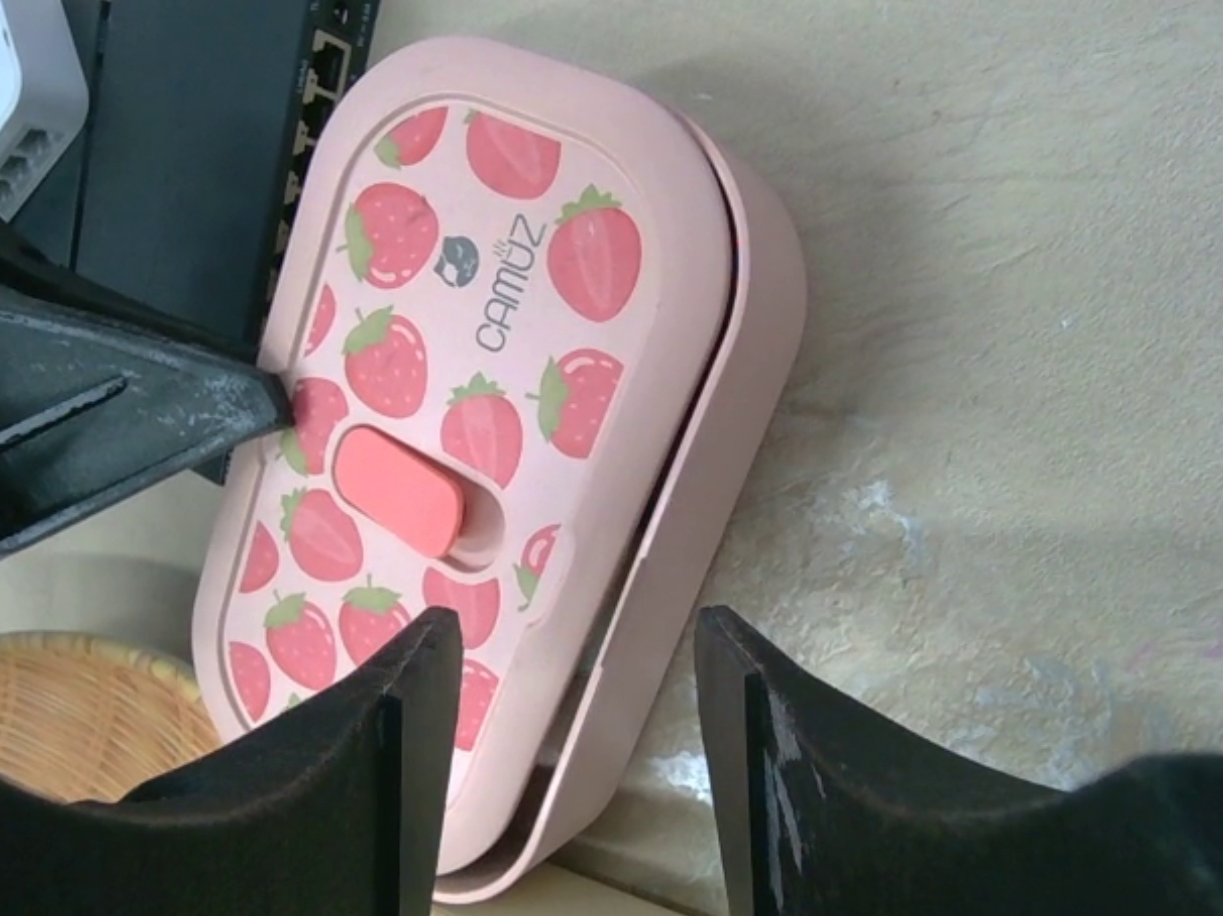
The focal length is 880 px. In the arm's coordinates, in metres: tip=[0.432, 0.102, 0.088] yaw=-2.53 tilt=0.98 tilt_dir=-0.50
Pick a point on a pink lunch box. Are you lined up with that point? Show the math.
Pink lunch box: pixel (533, 329)
Where the gripper would land if lowered vertically: (747, 610)
Gap right in the picture ≈ -0.022 m
Gap up in the picture ≈ 0.059 m
Picture right, in the arm's axes = (cos(yaw), sin(yaw)) = (cos(-2.53), sin(-2.53)) = (-0.819, -0.574)
Picture up, in the arm's axes = (-sin(yaw), cos(yaw)) = (0.574, -0.819)
Move = gap right * picture right + gap up * picture up = -0.022 * (-0.819, -0.574) + 0.059 * (0.574, -0.819) = (0.052, -0.036) m
Goal = tip + move = (0.432, 0.102) + (0.052, -0.036) = (0.484, 0.066) m
Length of the move = sqrt(0.052^2 + (-0.036)^2) = 0.063 m
Lined up (within 0.02 m)? 0.063 >= 0.02, so no
